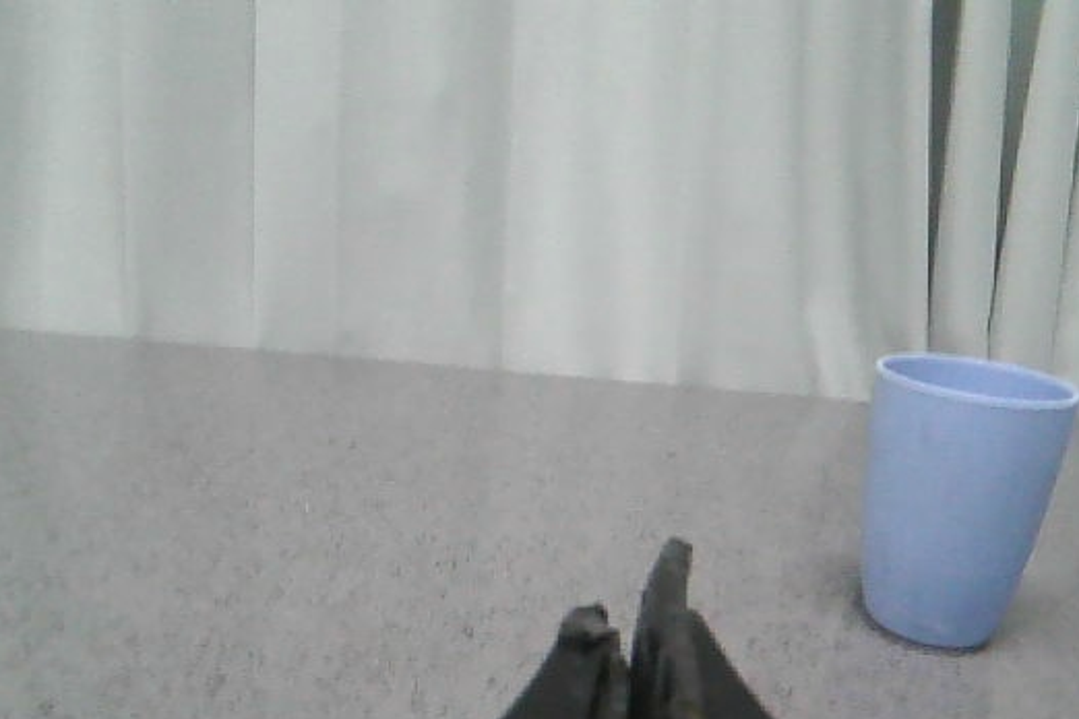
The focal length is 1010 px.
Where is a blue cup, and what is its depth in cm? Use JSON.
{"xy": [966, 432], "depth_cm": 37.4}
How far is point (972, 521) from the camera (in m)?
0.39
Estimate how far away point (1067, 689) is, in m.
0.39
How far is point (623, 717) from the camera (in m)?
0.11
